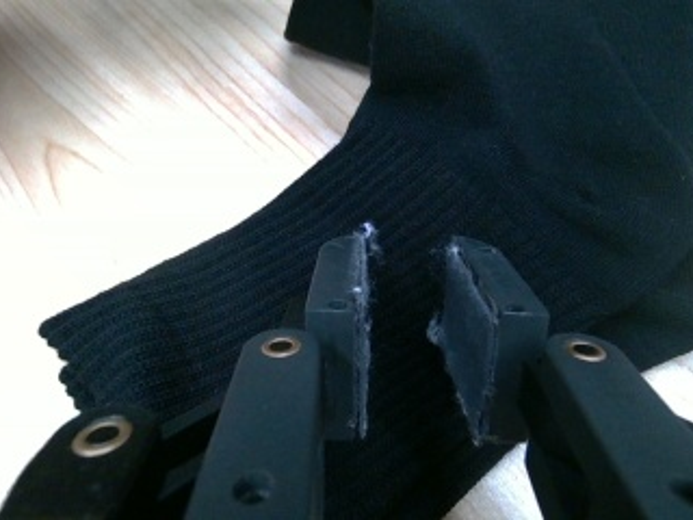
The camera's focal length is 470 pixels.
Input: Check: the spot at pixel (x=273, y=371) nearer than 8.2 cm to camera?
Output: yes
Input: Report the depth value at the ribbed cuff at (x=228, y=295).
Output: Maybe 10.2 cm.
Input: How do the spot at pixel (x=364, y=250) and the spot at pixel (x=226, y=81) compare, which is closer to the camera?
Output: Going with the spot at pixel (x=364, y=250).
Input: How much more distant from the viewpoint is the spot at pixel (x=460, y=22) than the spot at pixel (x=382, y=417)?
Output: It's 4.4 cm deeper.
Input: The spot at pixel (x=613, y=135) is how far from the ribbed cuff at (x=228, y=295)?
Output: About 10.1 cm.
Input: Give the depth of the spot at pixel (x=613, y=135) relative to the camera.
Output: Depth: 11.5 cm.
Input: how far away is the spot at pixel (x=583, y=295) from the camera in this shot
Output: I'd estimate 9.6 cm.
